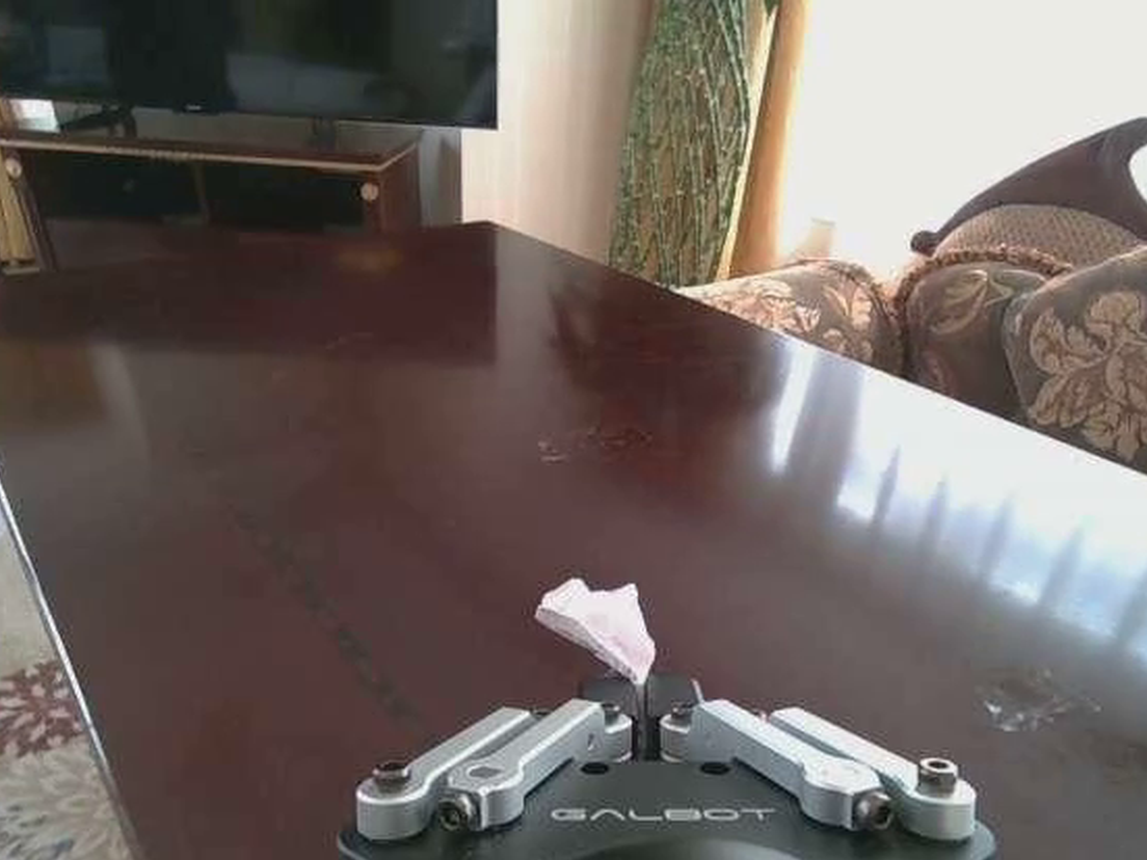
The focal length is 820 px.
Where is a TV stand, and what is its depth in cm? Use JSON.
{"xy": [154, 175], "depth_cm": 211.3}
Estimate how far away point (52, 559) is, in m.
0.29
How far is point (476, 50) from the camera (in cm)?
210.1
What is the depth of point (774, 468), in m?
0.39
